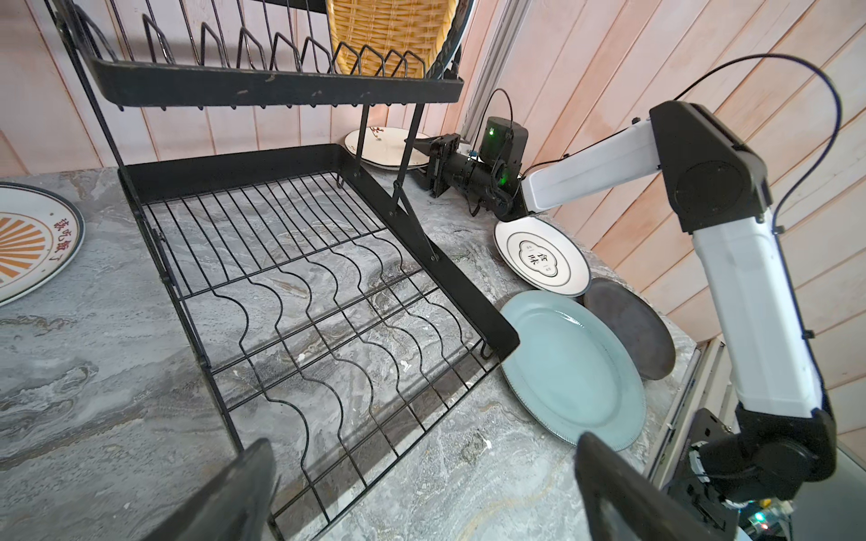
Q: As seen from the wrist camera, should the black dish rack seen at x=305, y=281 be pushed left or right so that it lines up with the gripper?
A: right
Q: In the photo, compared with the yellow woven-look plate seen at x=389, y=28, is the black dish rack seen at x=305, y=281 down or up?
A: down
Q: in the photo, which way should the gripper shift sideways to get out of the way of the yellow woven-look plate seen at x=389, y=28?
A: right
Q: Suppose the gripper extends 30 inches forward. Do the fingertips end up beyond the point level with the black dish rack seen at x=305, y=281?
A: yes
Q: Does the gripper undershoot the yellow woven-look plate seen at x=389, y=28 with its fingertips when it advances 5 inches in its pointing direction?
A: yes
